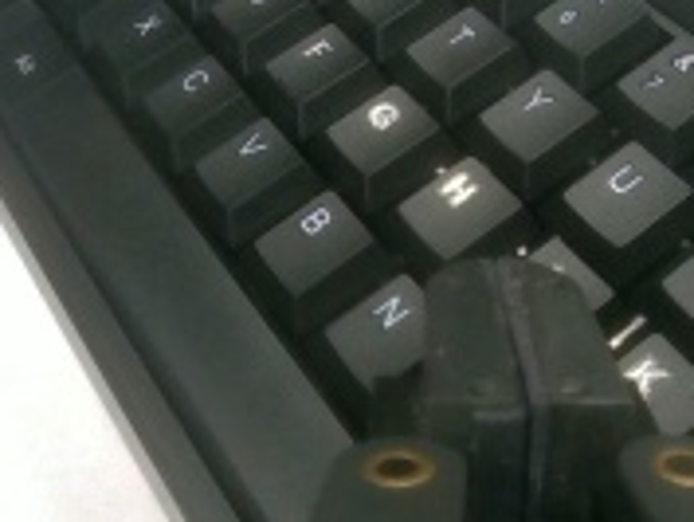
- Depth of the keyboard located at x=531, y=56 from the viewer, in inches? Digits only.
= 5.4
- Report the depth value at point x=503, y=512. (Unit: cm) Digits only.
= 7.4
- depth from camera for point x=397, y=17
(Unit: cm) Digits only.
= 14.2
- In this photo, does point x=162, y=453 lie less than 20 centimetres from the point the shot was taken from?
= Yep.
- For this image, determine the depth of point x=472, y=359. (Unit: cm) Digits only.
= 7.9
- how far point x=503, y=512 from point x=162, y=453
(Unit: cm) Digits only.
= 5.9
